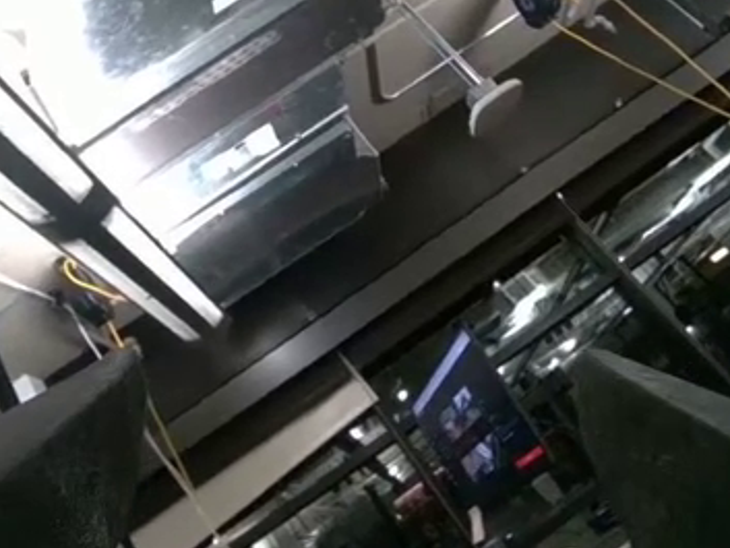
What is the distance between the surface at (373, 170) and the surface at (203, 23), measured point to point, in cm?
166.1 cm.
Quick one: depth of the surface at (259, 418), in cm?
360.6 cm.
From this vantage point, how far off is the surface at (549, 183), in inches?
142.1 in.
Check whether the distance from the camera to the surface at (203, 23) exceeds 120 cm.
Yes.
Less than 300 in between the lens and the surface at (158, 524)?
Yes.
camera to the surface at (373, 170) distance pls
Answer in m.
3.571 m.
